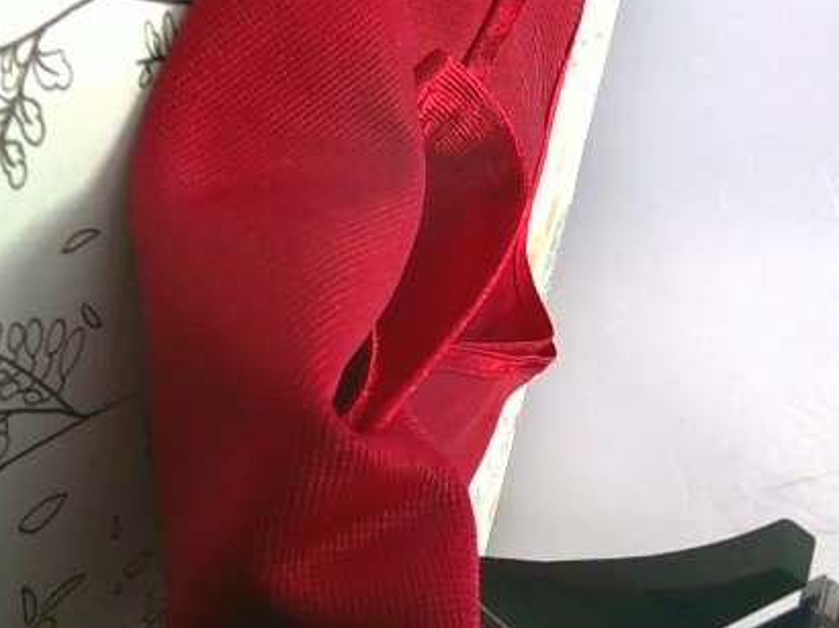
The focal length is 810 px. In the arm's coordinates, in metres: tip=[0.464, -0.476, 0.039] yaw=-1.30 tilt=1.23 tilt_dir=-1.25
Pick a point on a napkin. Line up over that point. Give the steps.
Napkin: pixel (310, 336)
Where the gripper would land: (297, 498)
Offset right in the image ≈ -0.029 m
Offset up in the image ≈ 0.070 m
Image right, in the arm's axes = (cos(yaw), sin(yaw)) = (cos(-1.30), sin(-1.30)) = (0.267, -0.964)
Image up, in the arm's axes = (-sin(yaw), cos(yaw)) = (0.964, 0.267)
Move = offset right × image right + offset up × image up = -0.029 × (0.267, -0.964) + 0.070 × (0.964, 0.267) = (0.060, 0.047) m
Goal = tip + move = (0.464, -0.476) + (0.060, 0.047) = (0.524, -0.429) m
Distance to move = √(0.060² + 0.047²) = 0.076 m
Lined up before moving (within 0.02 m)? 0.076 ≥ 0.02, so no
